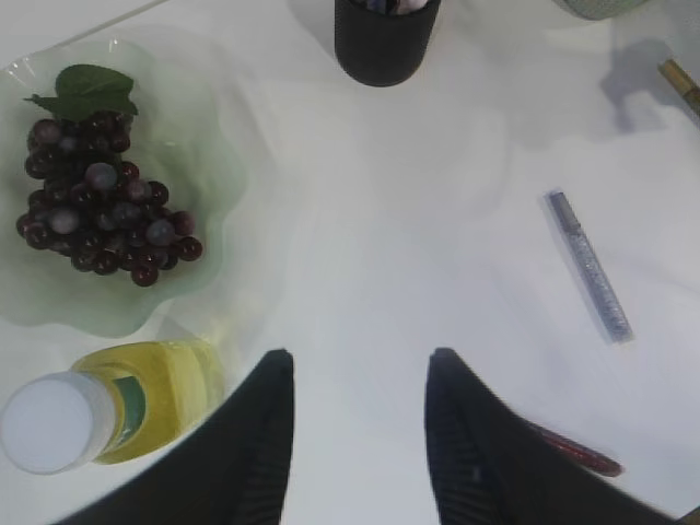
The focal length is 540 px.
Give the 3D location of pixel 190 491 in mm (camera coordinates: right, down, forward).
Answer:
(-20, 31, 68)

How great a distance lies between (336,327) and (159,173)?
194 millimetres

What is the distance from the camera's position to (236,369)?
1.392 ft

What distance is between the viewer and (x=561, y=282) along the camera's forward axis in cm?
44.4

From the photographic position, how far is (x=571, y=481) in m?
0.071

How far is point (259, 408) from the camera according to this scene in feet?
0.298

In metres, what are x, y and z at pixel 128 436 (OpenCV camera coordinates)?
(-0.107, 0.093, 0.262)

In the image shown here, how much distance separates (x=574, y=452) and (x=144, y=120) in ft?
1.398

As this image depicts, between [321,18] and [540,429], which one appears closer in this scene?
[540,429]

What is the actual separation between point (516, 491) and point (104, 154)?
0.407 m

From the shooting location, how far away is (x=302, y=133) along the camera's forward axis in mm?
460

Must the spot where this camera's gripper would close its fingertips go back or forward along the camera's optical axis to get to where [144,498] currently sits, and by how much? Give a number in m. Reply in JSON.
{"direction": "back", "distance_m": 0.054}

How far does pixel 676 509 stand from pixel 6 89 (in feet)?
1.966

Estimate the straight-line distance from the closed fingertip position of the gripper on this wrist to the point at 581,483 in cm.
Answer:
5.7

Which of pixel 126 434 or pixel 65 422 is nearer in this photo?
pixel 65 422

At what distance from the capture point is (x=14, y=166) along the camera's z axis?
42.5cm

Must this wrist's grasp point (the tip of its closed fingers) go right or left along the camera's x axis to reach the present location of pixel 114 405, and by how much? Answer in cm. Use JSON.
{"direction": "left", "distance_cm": 10.7}

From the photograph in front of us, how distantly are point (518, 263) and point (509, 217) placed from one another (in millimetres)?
39

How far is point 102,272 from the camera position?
386 millimetres

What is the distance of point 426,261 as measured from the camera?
0.443m

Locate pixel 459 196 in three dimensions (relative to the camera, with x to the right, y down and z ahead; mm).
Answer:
(92, -41, 454)

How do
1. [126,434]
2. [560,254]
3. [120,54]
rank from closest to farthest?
[126,434], [120,54], [560,254]

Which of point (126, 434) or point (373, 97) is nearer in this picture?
point (126, 434)

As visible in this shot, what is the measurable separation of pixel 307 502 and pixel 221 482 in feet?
1.235

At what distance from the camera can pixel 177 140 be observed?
446mm

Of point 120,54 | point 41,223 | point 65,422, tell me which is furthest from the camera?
point 120,54

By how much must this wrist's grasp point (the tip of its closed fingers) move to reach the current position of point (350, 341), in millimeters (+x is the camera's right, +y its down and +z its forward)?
(-2, 46, 310)
